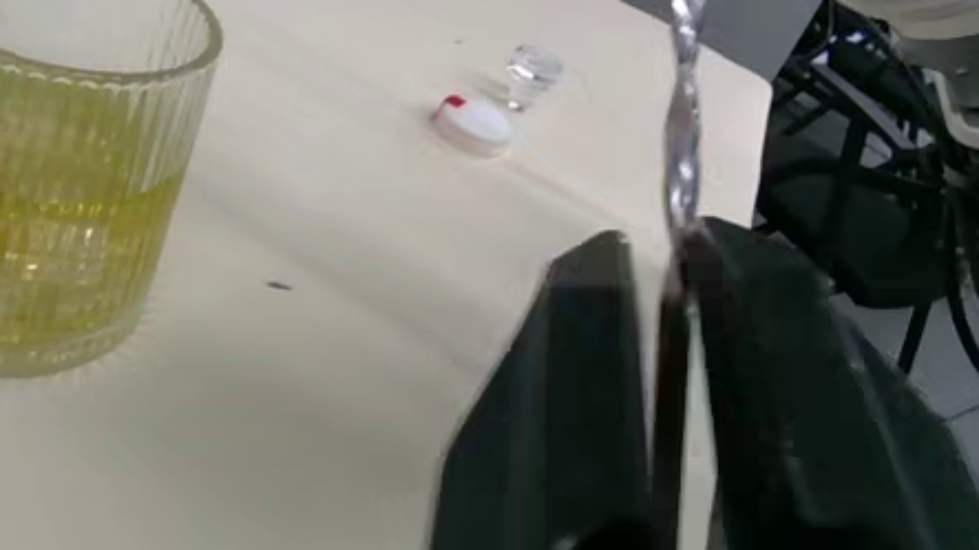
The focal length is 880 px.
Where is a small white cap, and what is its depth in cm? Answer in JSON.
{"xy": [471, 124], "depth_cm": 42.5}
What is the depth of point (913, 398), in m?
0.069
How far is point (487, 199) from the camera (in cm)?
39.2
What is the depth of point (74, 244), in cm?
21.3
